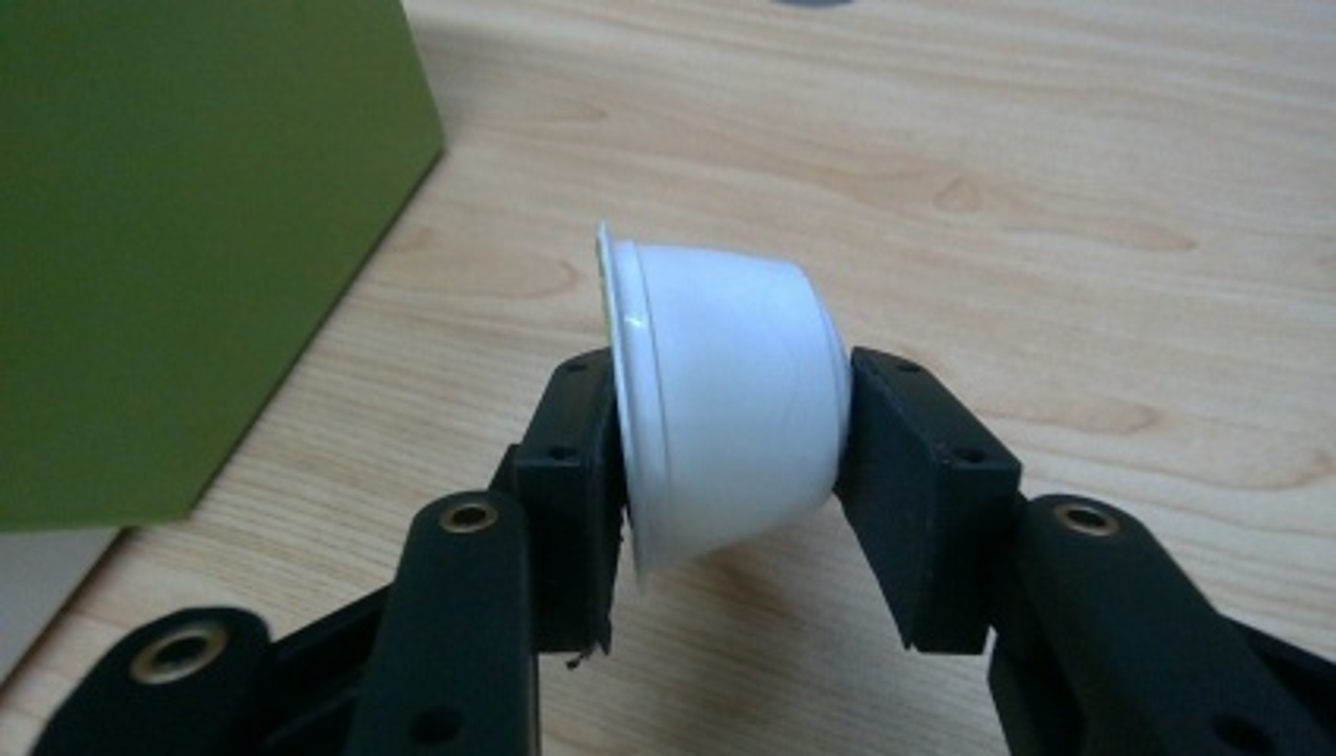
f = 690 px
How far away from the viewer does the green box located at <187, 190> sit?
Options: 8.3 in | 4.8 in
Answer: 4.8 in
